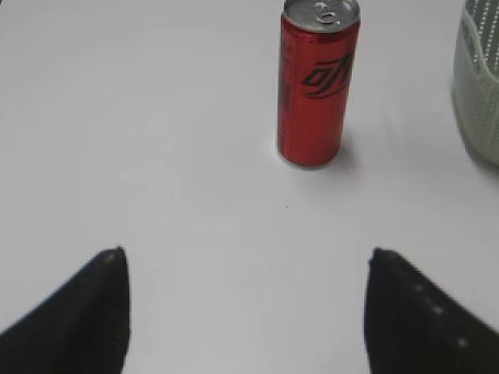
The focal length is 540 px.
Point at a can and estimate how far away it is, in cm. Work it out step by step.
Position in the image: (319, 20)
Endpoints: (278, 75), (350, 78)
Apparent size = sqrt((350 - 278)^2 + (78 - 75)^2) = 72 px
Physical size: about 5.3 cm
Distance from the camera = focal length * physical size / apparent size = 540 * 5.3 / 72 = 39.8 cm
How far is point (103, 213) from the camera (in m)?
0.42
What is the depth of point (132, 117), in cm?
50.3
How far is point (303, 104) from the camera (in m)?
0.41
